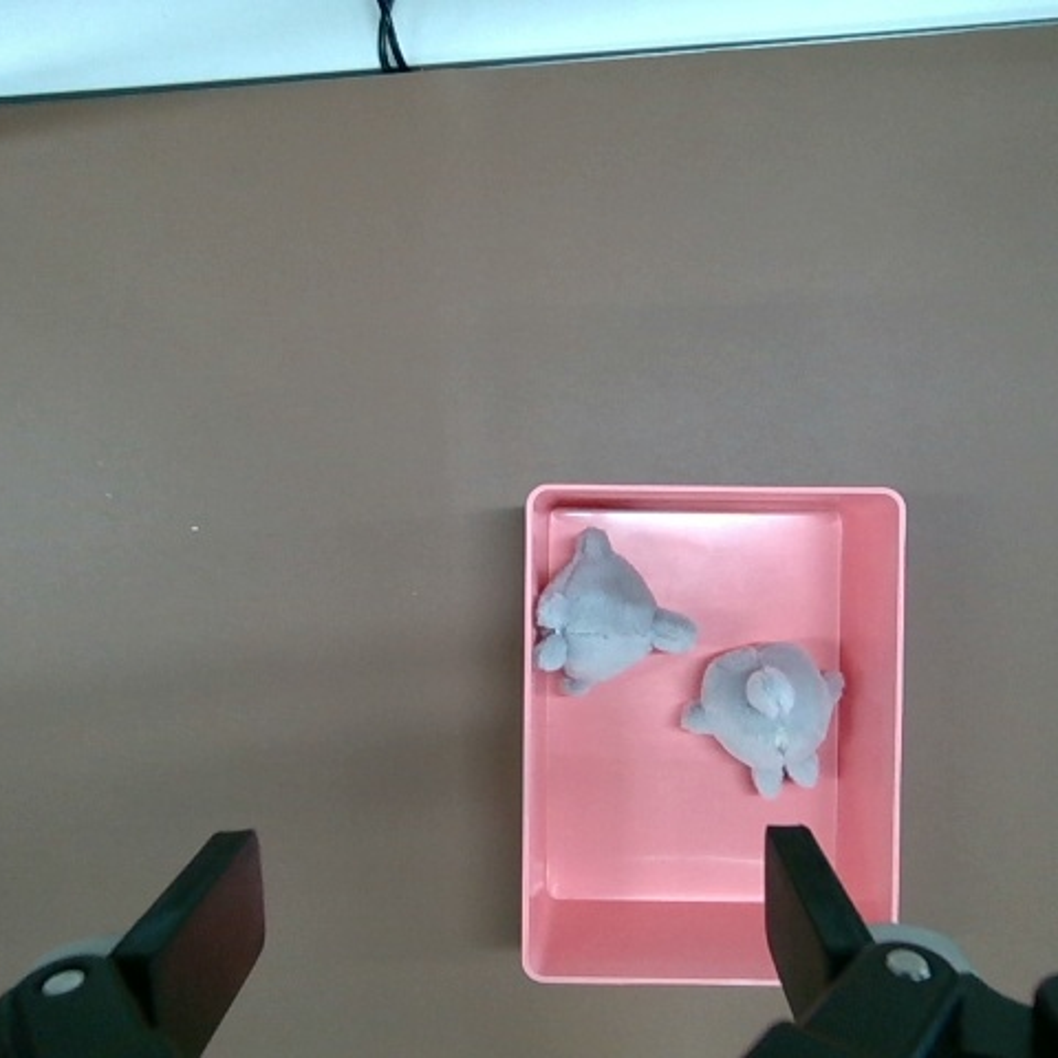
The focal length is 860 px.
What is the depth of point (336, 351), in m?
0.640
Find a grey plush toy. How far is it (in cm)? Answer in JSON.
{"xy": [600, 618], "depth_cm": 56.3}
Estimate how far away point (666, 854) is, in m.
0.642
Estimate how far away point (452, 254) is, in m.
0.637
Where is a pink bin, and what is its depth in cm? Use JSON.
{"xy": [644, 821], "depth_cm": 64.2}
